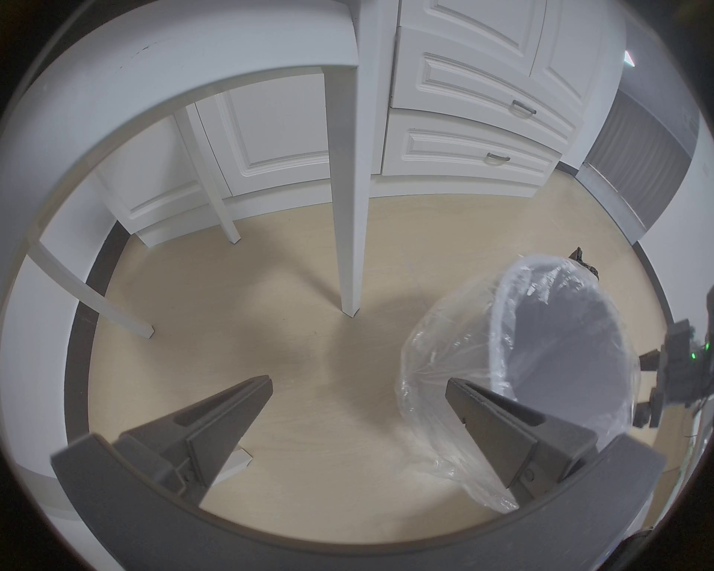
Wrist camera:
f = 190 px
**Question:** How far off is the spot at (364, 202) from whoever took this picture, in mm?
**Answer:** Approximately 160 millimeters.

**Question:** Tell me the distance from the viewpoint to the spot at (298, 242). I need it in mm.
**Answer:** Around 460 millimeters.

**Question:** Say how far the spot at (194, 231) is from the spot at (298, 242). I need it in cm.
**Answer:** Close to 37.1 centimeters.

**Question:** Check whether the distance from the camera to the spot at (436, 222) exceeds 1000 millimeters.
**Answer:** No

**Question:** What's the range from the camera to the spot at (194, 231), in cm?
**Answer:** Around 48.3 centimeters.

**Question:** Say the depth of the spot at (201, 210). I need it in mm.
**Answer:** The camera is 434 millimeters from the spot at (201, 210).

